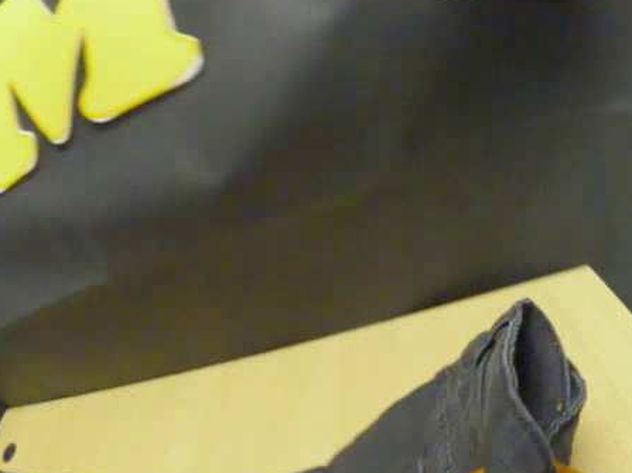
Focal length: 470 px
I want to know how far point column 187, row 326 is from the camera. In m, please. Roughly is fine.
0.53 m
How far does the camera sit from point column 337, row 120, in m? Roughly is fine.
0.39 m
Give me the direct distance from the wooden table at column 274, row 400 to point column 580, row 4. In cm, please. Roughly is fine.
53 cm
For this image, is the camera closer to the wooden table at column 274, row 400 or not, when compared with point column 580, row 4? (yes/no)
No
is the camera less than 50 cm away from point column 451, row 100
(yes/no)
Yes
